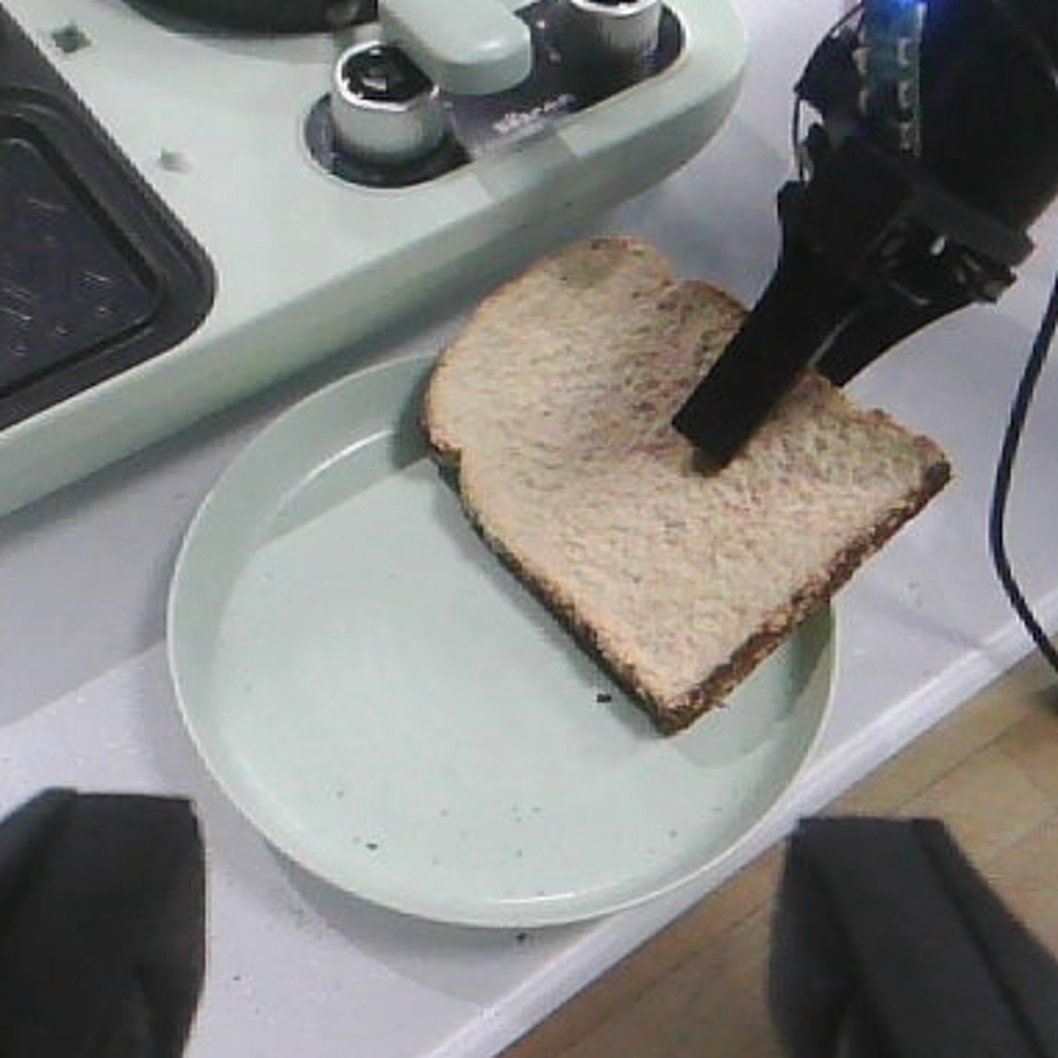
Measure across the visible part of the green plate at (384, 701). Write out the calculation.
Physical size ≈ 17.5 cm
Opposite edges: (200, 509), (733, 845)
Size in pixels = √((733 - 200)² + (845 - 509)²) = 630 px
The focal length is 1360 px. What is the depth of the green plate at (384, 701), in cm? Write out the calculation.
Distance = focal length · physical size / size in pixels = 1360 · 17.5 / 630 = 37.8 cm
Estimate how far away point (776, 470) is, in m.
0.39
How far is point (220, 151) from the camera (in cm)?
41.3
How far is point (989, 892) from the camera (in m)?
0.10
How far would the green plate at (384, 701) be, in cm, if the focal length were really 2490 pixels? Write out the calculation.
Distance = focal length · physical size / size in pixels = 2490 · 17.5 / 630 = 69.2 cm
